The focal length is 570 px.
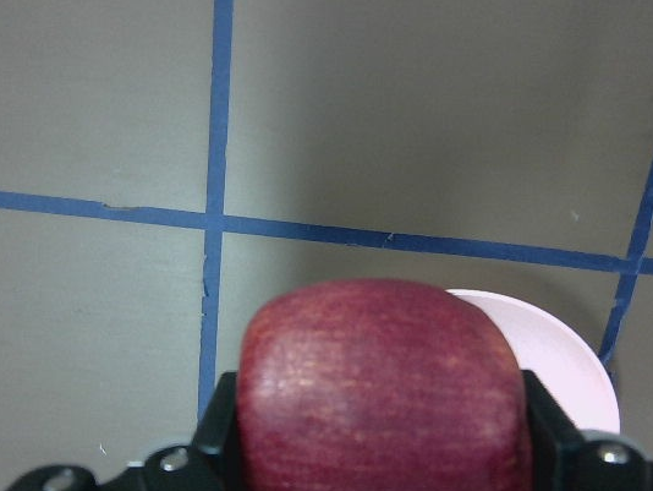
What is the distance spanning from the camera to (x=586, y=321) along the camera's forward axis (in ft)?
1.110

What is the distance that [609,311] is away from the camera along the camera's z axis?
0.336 meters

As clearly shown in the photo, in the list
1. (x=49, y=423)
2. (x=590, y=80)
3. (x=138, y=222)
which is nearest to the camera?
(x=590, y=80)

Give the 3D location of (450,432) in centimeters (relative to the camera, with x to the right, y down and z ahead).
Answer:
(2.6, 3.9, 11.8)

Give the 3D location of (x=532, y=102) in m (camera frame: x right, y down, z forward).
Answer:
(0.110, -0.076, 0.305)

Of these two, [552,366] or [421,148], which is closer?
[421,148]

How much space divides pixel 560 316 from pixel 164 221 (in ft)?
0.787

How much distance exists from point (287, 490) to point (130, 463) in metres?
0.303

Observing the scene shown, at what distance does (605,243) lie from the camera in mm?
325

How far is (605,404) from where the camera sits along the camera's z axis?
32.4 centimetres

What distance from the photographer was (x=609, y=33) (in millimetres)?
294

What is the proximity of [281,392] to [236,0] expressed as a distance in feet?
0.779

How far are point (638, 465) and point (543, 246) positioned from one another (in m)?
0.238

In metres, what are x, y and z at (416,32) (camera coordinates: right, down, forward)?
(0.047, -0.110, 0.298)

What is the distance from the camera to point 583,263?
0.328m

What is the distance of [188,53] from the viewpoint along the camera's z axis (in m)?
0.306

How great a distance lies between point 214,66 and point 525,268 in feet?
0.679

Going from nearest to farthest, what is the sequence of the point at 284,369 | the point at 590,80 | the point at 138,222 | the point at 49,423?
the point at 284,369 → the point at 590,80 → the point at 138,222 → the point at 49,423

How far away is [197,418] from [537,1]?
31.2cm

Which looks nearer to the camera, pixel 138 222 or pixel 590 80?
pixel 590 80

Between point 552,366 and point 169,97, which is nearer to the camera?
point 169,97

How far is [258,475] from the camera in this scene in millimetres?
122

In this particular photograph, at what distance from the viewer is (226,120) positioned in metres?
0.315
